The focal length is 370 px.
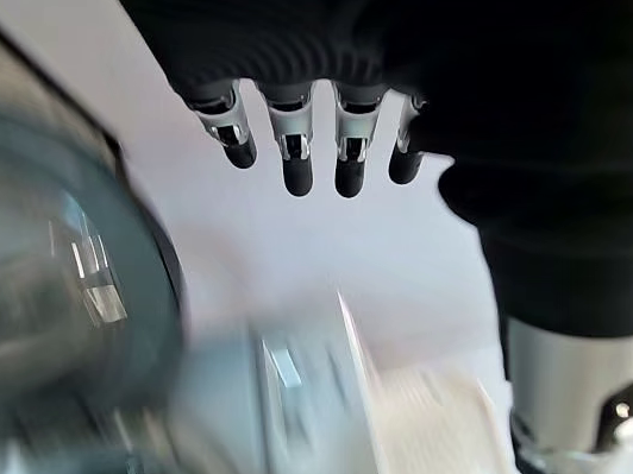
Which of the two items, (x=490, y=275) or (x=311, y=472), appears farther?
(x=311, y=472)

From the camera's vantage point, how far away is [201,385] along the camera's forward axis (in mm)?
461

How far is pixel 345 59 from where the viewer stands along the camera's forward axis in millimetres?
78

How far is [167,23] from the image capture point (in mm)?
74

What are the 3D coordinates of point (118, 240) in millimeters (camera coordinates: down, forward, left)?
(5, 378, 195)

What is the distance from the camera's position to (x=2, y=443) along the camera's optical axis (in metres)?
0.458

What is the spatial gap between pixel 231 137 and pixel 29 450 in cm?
54.1

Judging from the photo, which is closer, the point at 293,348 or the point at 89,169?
the point at 89,169

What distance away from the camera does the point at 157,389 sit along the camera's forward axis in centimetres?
46.5

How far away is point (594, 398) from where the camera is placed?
0.087m

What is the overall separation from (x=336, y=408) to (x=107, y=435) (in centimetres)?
28.5

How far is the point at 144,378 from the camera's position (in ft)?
1.459

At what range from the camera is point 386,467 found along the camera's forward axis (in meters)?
0.394

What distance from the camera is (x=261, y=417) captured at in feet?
1.421

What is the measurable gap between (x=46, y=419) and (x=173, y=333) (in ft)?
0.643

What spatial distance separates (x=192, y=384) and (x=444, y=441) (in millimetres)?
326

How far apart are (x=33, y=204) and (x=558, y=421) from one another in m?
0.421

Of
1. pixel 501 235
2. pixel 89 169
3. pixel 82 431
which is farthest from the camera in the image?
pixel 82 431

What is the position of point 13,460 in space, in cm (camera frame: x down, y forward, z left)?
(27.7, 45.9, 37.4)

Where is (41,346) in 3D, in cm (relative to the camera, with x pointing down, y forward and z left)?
(11.9, 41.1, 29.8)

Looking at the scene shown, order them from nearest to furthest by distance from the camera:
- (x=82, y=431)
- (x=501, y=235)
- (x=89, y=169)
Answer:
(x=501, y=235) < (x=89, y=169) < (x=82, y=431)

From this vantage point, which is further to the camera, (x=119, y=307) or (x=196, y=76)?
(x=119, y=307)

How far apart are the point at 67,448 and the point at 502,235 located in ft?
1.917
